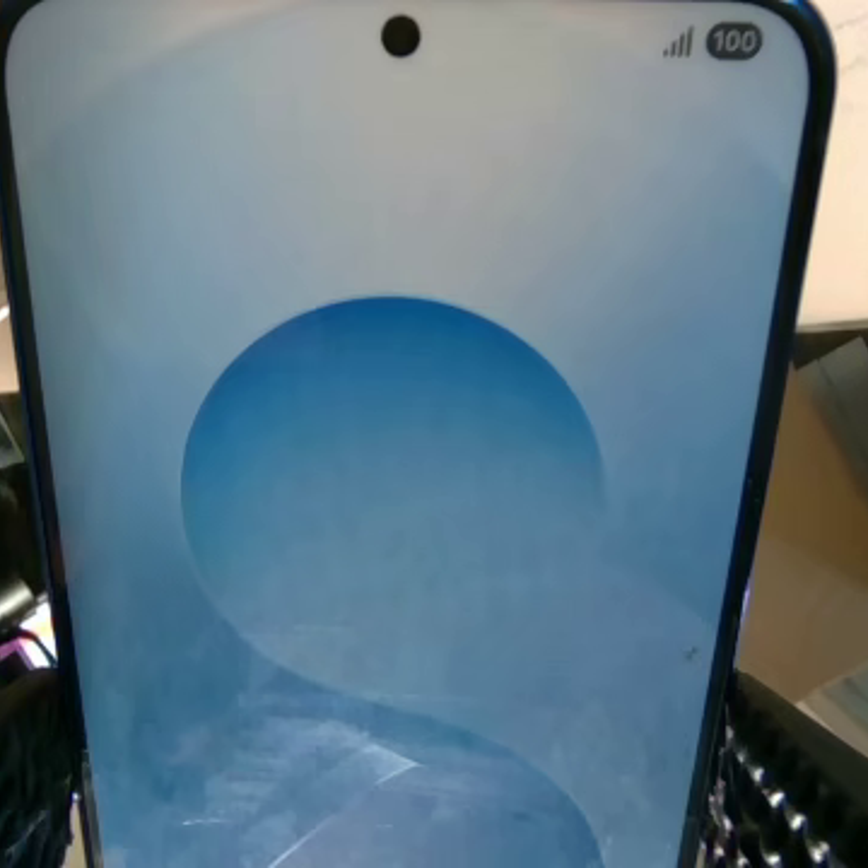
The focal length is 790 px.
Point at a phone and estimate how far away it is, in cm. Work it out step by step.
Location: (406, 230)
Edges: (32, 434), (772, 434)
Apparent size = 772 - 32 = 740 px
True size ~ 7.5 cm
Distance = focal length * true size / apparent size = 790 * 7.5 / 740 = 8.0 cm
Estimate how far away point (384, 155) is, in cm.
7.1
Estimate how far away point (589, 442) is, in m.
0.079
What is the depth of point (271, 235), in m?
0.074
